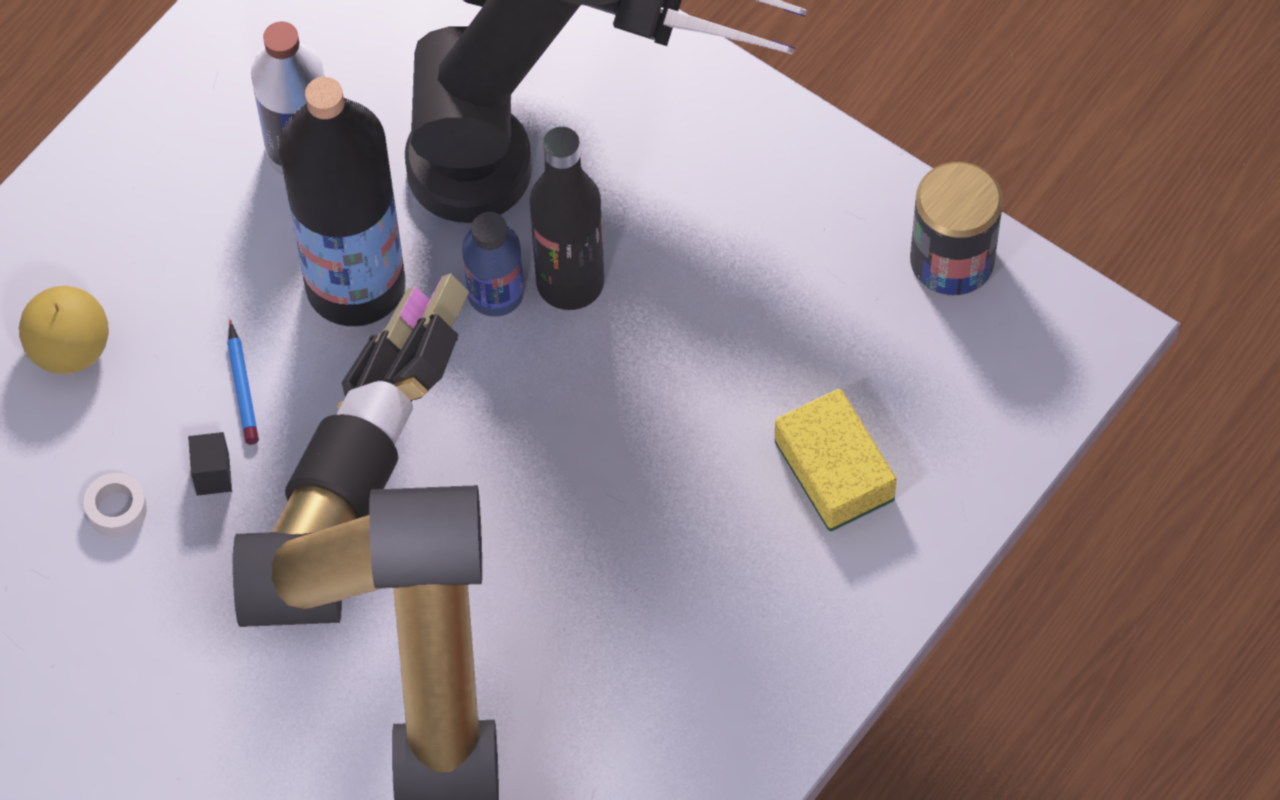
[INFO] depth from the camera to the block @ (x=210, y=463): 3.2 m
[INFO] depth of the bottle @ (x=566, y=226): 3.2 m
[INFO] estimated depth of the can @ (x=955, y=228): 3.2 m
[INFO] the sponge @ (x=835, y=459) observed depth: 3.2 m
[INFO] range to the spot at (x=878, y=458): 3.2 m
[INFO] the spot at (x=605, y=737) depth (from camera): 3.1 m
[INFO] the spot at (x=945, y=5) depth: 4.2 m
